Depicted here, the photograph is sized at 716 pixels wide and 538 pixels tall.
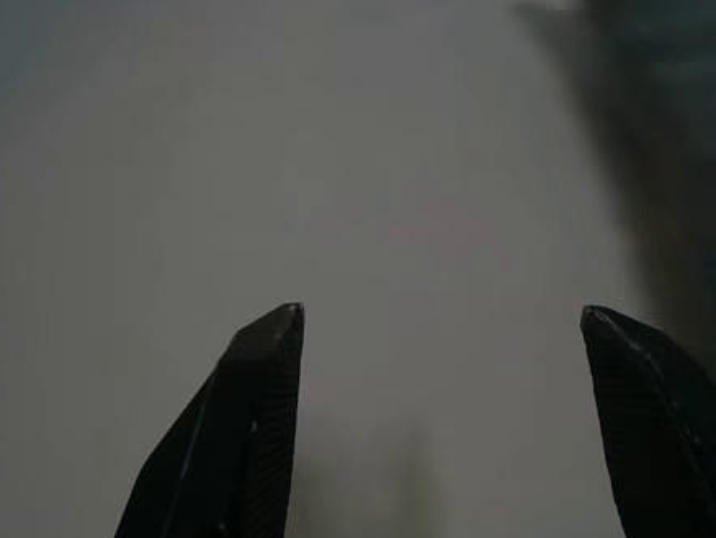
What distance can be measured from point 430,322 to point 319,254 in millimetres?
71

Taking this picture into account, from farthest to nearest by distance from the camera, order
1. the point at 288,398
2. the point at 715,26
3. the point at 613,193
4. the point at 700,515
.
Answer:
1. the point at 613,193
2. the point at 715,26
3. the point at 288,398
4. the point at 700,515

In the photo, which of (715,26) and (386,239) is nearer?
(715,26)

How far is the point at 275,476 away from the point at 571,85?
35.5cm

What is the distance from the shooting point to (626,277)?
1.048 feet

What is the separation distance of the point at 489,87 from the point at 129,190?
222 mm

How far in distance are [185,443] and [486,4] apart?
41.7cm

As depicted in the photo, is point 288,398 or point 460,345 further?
point 460,345

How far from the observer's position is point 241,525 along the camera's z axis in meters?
0.073

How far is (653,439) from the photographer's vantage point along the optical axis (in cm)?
8.3

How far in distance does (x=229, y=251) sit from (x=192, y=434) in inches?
11.12

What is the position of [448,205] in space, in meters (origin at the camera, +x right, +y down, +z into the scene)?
(0.050, -0.035, 0.354)

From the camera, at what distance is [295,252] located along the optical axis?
0.351m

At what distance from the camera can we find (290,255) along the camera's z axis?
0.351 metres

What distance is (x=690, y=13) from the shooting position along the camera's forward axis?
0.264 metres

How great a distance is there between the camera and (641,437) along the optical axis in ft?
0.285

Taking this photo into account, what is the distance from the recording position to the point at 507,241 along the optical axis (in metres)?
0.338

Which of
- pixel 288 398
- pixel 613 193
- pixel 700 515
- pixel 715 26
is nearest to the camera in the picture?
pixel 700 515

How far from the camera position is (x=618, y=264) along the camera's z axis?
32.4cm

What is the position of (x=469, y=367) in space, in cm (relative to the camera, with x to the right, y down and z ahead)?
(5.2, 4.5, 30.6)

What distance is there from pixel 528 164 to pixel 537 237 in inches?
1.92

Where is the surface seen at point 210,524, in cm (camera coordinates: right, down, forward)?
(-1.5, 2.6, 7.0)
